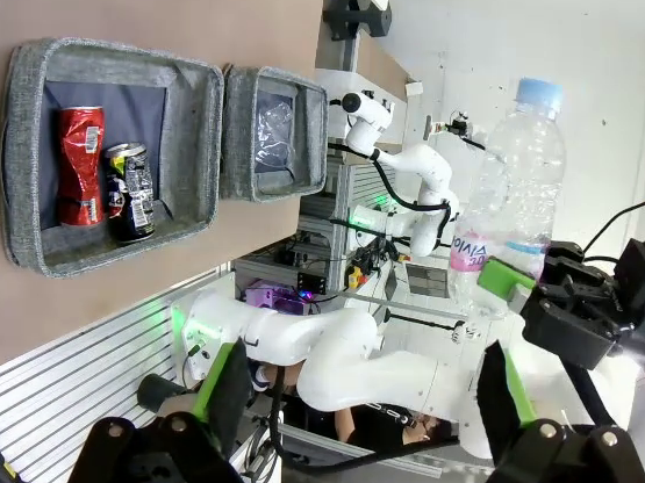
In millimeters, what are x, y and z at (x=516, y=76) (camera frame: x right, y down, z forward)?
(1575, -1371, 3033)

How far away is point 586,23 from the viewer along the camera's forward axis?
263.2cm

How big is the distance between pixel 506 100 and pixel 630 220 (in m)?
1.47

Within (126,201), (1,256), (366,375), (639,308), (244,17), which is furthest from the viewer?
(366,375)

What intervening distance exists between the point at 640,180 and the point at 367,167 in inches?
96.69

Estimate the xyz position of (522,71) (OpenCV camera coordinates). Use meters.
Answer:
(1.620, -1.408, 3.002)

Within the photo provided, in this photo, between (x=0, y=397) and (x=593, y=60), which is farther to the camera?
(x=593, y=60)

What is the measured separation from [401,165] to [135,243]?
1181 millimetres

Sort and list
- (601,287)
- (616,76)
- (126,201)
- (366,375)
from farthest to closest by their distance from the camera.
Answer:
(616,76)
(366,375)
(126,201)
(601,287)

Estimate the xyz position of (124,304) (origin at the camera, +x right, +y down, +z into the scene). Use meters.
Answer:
(-0.272, 0.085, 0.533)

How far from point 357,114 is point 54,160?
112.0cm

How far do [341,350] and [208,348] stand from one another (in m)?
0.31

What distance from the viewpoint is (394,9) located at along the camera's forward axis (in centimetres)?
327.4

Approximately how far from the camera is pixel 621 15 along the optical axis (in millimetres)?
2320

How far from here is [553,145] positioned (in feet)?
0.77

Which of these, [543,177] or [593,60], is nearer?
[543,177]

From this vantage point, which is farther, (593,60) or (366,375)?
(593,60)

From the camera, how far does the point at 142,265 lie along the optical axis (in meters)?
0.55

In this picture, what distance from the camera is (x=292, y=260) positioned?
233.5 centimetres

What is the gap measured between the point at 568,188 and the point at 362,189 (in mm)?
2097

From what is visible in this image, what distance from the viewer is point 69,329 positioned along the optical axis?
0.44 meters

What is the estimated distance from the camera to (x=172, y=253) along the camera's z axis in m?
0.61

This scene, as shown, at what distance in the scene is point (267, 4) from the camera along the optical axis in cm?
69.2
